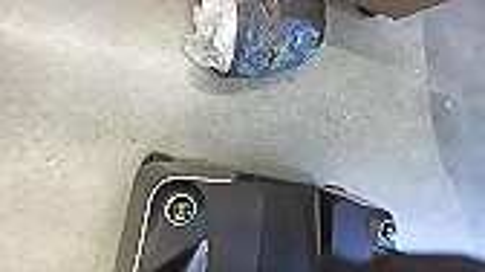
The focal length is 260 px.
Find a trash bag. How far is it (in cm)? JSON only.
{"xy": [255, 36], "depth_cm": 64.1}
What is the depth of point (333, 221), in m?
0.62
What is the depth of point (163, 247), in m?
0.45
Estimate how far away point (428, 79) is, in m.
1.26
